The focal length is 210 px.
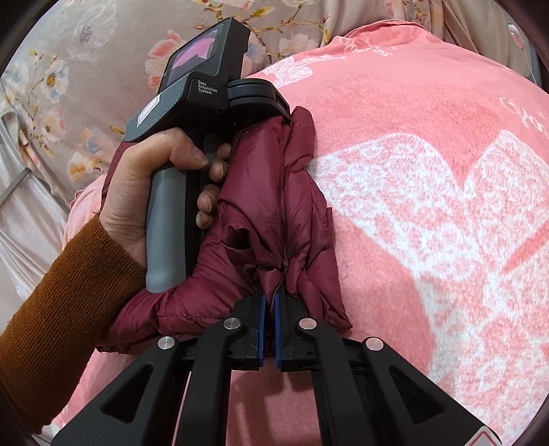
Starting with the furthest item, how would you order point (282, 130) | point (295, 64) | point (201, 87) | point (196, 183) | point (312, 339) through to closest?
1. point (295, 64)
2. point (282, 130)
3. point (196, 183)
4. point (201, 87)
5. point (312, 339)

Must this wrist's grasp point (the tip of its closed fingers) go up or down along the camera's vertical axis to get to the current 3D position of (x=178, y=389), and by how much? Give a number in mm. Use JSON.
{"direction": "down", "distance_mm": 20}

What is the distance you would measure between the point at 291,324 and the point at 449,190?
12.6 centimetres

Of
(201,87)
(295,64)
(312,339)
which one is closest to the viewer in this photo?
(312,339)

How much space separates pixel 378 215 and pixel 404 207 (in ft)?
0.059

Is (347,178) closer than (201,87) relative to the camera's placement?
No

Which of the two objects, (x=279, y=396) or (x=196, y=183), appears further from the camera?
(x=196, y=183)

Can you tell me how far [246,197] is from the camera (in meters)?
0.118

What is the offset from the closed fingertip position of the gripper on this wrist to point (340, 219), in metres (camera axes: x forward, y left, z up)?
(0.001, -0.040, 0.043)

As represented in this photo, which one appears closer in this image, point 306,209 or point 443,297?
point 443,297

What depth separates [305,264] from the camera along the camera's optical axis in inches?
4.33

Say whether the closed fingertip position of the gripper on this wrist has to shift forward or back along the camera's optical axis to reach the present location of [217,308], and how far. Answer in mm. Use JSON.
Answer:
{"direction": "back", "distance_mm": 27}

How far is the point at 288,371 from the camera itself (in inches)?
2.58

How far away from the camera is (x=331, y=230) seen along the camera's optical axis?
4.86 inches

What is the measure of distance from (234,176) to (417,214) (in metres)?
0.115

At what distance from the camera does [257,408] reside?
82 millimetres

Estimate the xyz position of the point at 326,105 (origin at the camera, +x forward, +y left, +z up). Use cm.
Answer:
(23.9, -6.7, 16.4)

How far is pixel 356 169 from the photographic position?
148mm

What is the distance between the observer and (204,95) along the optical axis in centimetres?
9.9

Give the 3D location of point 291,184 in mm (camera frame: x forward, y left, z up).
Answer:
(132, -10, 29)

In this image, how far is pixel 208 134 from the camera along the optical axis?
140 mm

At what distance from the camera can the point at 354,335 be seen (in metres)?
0.088

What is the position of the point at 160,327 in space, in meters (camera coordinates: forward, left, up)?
(0.103, 0.068, -0.057)

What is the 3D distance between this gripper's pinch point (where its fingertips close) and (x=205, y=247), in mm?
54

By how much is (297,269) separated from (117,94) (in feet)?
2.516

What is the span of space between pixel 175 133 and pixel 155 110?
0.90 inches
